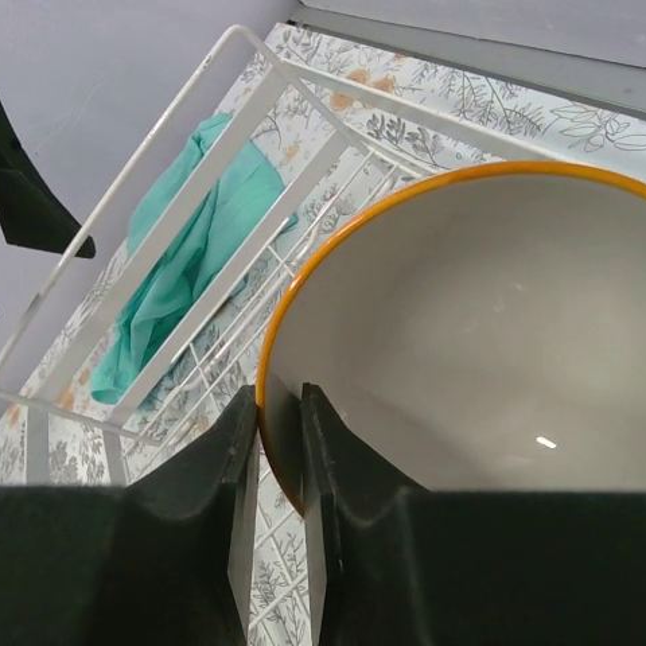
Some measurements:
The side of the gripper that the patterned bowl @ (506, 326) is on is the right.
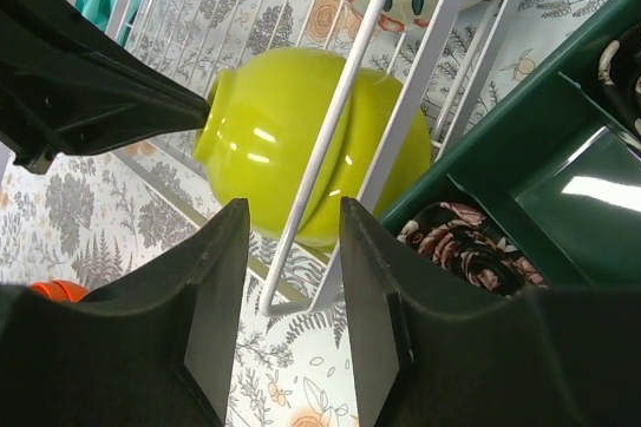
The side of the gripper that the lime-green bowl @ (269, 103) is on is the left.
